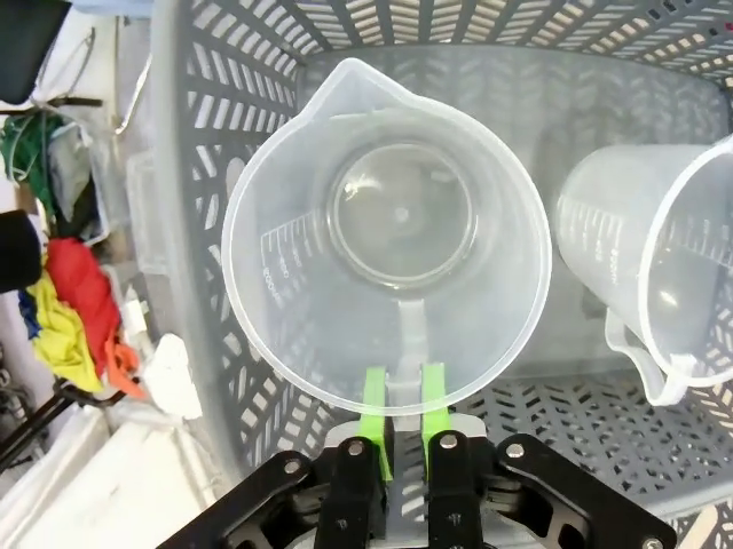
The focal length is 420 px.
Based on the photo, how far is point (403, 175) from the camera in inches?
7.88

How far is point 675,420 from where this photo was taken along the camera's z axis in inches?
7.53

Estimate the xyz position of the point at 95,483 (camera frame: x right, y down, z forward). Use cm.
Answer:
(-95.2, 69.8, 109.4)

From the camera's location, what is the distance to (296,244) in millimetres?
162

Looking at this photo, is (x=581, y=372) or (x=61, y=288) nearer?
(x=581, y=372)

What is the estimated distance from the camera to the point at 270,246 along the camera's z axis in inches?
5.52

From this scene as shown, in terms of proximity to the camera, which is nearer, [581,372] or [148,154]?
[581,372]

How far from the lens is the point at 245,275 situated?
0.125 m

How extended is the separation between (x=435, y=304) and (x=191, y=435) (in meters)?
1.539

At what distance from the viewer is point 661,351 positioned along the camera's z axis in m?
0.126

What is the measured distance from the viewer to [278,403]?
0.190 metres

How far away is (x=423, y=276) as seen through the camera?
8.50 inches

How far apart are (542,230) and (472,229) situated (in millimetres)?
98

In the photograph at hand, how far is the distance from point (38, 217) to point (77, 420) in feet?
2.803

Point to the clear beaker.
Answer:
(388, 245)

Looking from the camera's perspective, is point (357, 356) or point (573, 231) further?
point (573, 231)

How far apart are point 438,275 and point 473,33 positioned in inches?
4.94

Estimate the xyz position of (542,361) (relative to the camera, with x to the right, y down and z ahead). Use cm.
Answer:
(11.0, 5.2, 24.9)
